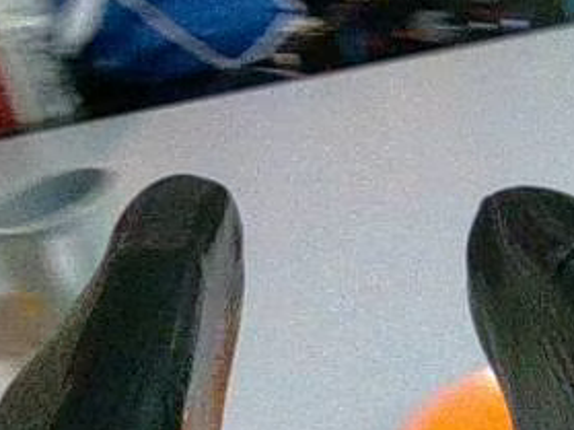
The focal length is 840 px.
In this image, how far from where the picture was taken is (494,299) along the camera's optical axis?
3.78 inches

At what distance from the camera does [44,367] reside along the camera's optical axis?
2.65 inches

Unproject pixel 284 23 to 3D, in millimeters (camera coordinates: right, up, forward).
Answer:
(-2, 216, 922)

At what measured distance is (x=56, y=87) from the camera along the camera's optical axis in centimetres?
94.4

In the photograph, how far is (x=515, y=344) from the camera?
0.090m

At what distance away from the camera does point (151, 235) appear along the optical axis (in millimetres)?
82

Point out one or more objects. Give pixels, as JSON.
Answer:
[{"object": "table", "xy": [332, 184]}]

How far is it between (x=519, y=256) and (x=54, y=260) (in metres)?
0.373

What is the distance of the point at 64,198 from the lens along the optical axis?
485 mm

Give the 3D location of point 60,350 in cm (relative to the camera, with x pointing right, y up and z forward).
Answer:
(-1.8, -1.1, 6.8)

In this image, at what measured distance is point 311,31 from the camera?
96.5 cm

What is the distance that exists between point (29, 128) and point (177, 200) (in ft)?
2.944

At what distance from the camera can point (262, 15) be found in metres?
0.918
